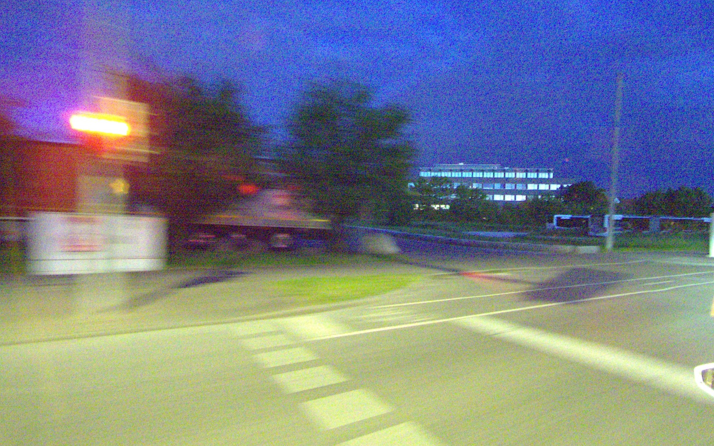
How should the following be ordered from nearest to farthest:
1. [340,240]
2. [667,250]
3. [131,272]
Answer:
[131,272], [340,240], [667,250]

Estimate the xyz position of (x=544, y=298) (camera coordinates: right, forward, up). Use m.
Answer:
(4.34, 8.48, -1.68)

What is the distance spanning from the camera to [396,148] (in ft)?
43.8

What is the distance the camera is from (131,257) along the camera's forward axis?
380 inches

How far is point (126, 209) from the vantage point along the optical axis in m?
14.9

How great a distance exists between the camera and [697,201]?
77057 millimetres

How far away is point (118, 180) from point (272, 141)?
16.8 feet

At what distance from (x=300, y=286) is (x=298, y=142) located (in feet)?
22.6

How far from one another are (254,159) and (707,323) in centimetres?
1114

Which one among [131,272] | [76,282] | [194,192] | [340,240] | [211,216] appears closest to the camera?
[76,282]

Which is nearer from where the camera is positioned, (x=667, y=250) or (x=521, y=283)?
(x=521, y=283)

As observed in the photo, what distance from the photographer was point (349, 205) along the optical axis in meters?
13.2

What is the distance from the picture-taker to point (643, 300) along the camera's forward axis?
820 centimetres

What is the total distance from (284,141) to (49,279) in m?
8.31

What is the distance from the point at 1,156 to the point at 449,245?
69.7ft

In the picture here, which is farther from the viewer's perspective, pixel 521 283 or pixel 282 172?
pixel 282 172

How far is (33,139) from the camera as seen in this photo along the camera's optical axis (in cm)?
1342

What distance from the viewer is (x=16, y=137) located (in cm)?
1312

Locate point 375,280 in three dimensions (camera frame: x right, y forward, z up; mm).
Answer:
(512, 10129, -1515)

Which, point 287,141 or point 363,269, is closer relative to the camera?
point 363,269

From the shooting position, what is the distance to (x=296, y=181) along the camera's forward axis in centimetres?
1480

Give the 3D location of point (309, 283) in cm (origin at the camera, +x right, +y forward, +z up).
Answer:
(-118, 902, -142)

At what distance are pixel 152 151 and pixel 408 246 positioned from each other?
49.1ft
